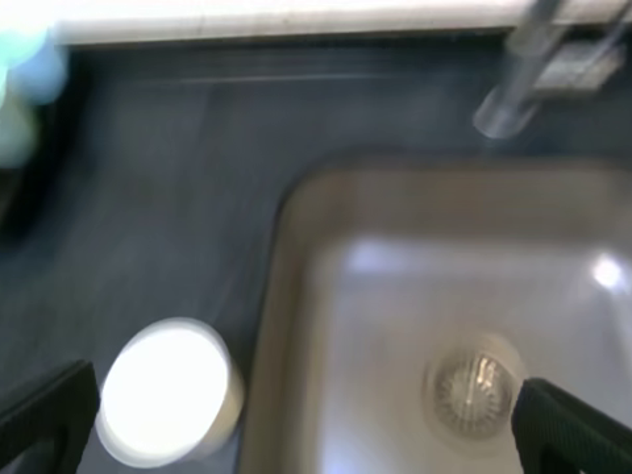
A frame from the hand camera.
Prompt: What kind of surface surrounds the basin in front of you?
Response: A dark countertop

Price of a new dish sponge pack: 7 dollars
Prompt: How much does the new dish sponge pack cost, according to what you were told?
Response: The dish sponge pack costs 7 dollars.

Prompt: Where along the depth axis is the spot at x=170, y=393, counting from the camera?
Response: 0.261m from the camera.

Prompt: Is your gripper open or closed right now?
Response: My gripper is open.

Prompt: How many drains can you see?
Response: I can see one drain.

